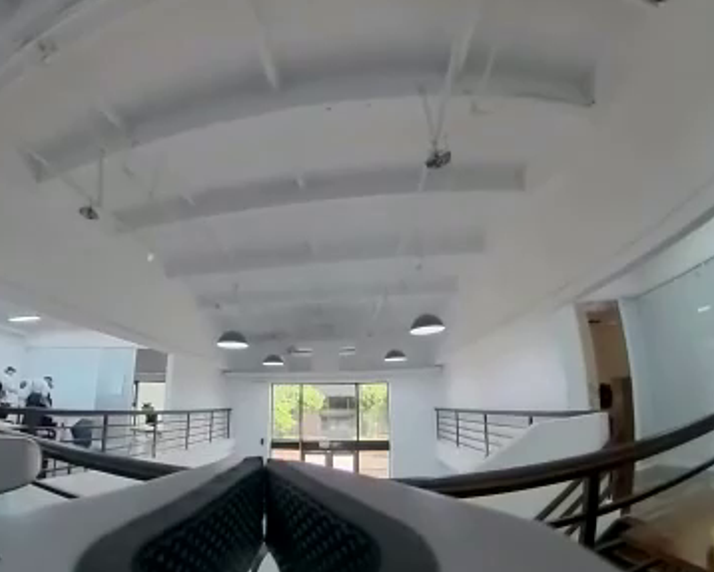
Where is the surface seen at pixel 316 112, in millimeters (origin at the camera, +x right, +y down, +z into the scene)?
(-304, -1569, 2575)

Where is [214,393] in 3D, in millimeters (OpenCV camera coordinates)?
(-3240, 2509, 6165)

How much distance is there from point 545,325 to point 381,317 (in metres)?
3.353

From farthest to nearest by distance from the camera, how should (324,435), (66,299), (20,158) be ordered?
(324,435) → (66,299) → (20,158)

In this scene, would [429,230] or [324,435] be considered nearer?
[429,230]

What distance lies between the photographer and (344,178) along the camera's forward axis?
3430 mm

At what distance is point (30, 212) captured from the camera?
213.5 centimetres

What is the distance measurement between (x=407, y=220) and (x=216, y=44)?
9.968 ft

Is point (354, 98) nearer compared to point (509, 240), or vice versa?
point (354, 98)

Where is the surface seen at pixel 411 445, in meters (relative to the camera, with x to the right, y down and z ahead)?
(1.462, 3.776, 6.855)

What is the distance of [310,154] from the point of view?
9.991 ft

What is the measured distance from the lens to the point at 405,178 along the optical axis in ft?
11.415

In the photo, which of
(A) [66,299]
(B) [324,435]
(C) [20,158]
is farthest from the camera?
(B) [324,435]

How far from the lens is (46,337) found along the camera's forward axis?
14.167ft

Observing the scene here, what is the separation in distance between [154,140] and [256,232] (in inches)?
77.32

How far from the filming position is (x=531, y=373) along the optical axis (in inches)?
166.00

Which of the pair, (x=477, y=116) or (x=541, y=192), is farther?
(x=541, y=192)

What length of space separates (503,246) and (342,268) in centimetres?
242.4

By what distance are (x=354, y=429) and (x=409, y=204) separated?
5561 mm

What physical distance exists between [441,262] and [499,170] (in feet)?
6.204

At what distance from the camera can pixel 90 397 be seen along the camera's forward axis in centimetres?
415.4

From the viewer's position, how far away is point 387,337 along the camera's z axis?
7.260 meters

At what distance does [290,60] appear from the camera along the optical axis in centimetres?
204.4
